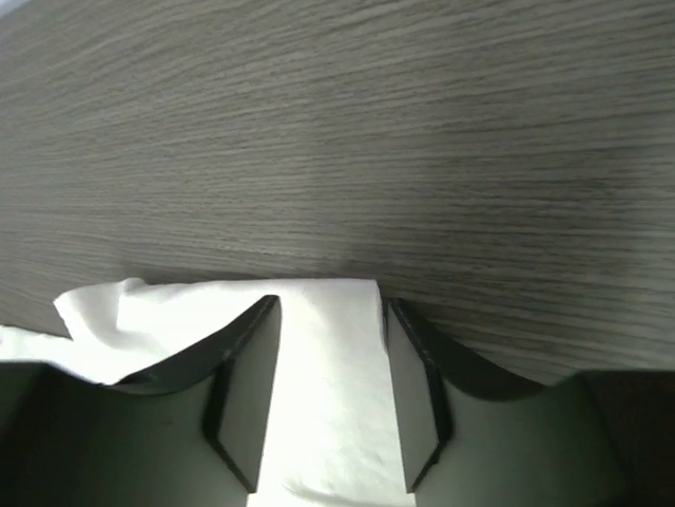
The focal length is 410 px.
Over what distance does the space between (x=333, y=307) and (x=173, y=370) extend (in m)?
0.092

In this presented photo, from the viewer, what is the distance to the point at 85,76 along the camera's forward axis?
239 mm

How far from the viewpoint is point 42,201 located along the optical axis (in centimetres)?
30.4

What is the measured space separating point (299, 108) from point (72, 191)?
0.201 meters

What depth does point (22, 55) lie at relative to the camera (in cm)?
27.7

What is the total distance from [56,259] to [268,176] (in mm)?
231

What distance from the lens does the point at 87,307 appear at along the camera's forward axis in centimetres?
22.3

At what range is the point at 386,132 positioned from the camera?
0.142m

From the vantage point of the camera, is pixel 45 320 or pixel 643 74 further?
pixel 45 320

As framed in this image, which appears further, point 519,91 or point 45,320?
point 45,320

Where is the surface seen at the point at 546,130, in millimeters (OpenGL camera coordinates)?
(58, 34, -115)

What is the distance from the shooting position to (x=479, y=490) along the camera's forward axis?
0.207 feet

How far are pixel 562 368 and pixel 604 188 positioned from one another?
54 millimetres

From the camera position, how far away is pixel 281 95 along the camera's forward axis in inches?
6.45

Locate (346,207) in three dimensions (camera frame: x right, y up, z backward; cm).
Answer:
(0.3, 1.7, -15.7)

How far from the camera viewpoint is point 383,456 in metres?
0.167

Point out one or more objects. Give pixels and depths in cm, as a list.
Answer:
- dark wood-grain tabletop (338,127): 15.2 cm

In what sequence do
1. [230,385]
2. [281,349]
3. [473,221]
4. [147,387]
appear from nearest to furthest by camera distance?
[147,387], [230,385], [473,221], [281,349]
